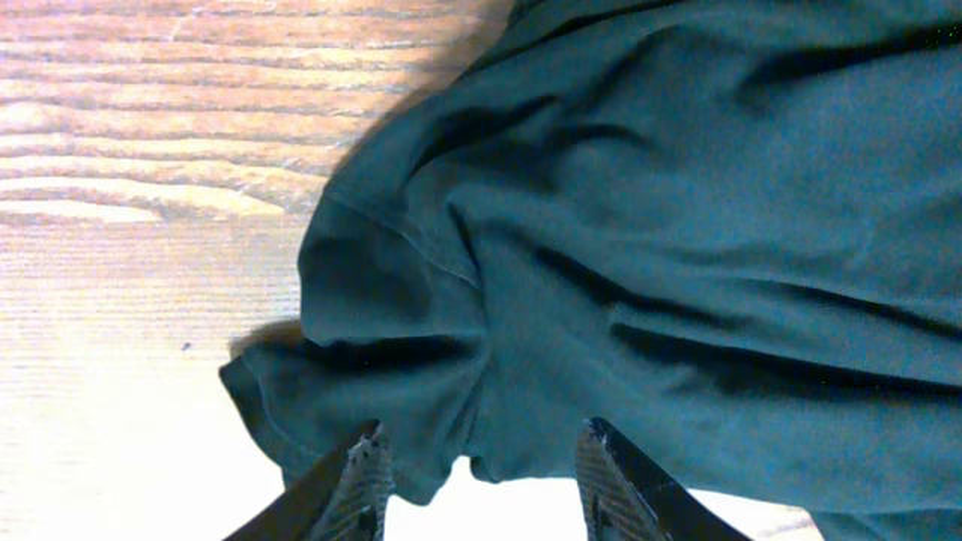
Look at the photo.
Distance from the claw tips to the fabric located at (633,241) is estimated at 137 millimetres.
